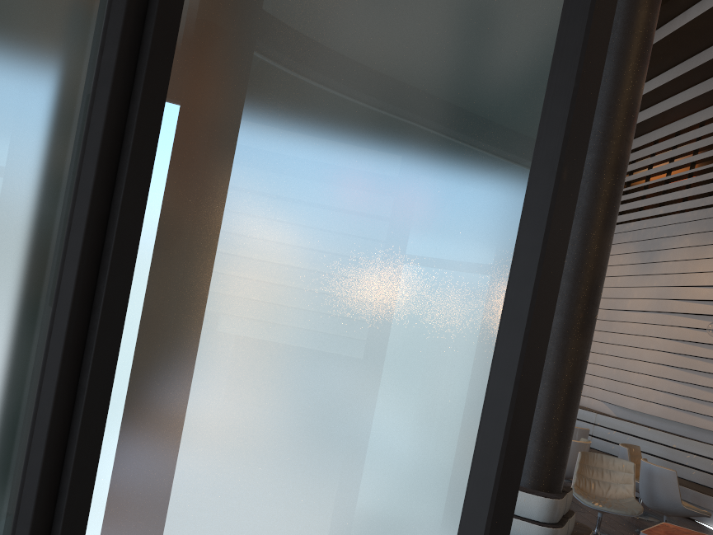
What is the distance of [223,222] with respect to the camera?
0.83 meters

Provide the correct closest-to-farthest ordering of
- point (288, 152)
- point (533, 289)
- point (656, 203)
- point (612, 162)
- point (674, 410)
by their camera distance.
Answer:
point (533, 289) → point (288, 152) → point (612, 162) → point (674, 410) → point (656, 203)

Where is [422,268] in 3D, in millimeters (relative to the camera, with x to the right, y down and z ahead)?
(63, 1, 697)

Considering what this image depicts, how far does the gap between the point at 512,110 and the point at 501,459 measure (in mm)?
309

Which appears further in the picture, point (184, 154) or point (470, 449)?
point (184, 154)

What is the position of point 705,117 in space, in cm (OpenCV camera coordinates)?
(481, -205, 1036)

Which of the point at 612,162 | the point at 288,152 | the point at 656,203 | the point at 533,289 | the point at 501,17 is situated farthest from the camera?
the point at 656,203

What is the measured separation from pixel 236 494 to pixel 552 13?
57 centimetres

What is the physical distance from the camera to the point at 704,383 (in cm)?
933

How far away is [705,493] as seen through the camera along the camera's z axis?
859 centimetres

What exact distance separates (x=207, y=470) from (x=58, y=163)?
1.18 ft

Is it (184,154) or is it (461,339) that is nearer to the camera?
(461,339)

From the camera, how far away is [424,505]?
654 millimetres

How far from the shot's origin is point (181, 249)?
85 centimetres

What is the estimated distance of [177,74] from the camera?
88 centimetres

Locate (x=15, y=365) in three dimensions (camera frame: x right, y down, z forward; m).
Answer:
(-0.34, 0.10, 0.72)

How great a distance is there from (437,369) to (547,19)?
0.33 metres

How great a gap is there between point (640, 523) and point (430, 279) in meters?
8.37

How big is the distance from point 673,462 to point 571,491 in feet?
16.8

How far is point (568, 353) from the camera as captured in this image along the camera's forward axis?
5.05 meters

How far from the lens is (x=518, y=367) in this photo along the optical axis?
59cm

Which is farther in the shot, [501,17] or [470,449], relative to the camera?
[501,17]

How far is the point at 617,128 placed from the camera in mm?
5156
